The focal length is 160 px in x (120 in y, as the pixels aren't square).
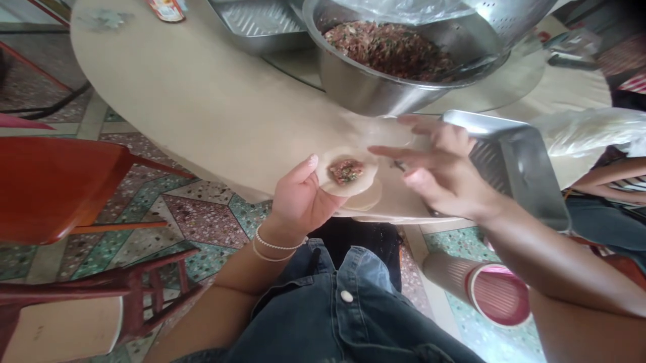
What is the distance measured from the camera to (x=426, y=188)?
0.131 metres

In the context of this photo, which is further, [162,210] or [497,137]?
[162,210]

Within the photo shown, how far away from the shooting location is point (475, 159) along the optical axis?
1.025 feet

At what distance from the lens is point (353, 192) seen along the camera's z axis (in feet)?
0.615

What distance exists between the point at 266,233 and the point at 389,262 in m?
0.372

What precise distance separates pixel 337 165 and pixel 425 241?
117.7 centimetres

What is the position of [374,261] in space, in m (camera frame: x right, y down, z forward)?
(0.115, 0.241, 0.353)

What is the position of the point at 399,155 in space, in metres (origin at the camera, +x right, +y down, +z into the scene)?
(0.075, -0.032, 0.156)

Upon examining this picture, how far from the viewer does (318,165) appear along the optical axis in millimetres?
187

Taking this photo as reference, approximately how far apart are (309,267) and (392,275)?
0.733 ft

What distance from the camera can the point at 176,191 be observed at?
0.944 meters

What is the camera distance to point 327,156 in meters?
0.191

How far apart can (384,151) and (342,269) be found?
30.6cm

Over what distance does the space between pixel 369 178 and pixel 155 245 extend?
1.260m

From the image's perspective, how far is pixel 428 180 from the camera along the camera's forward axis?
0.127m

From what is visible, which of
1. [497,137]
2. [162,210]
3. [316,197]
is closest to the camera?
[316,197]

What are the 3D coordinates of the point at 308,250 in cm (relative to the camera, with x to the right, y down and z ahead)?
(-3.2, 20.2, 34.0)

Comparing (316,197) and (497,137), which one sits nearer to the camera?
(316,197)

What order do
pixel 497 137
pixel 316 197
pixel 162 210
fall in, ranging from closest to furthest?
pixel 316 197 < pixel 497 137 < pixel 162 210

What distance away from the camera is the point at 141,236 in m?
0.855

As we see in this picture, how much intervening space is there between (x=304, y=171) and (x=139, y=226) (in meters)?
1.283

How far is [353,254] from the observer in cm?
34.7
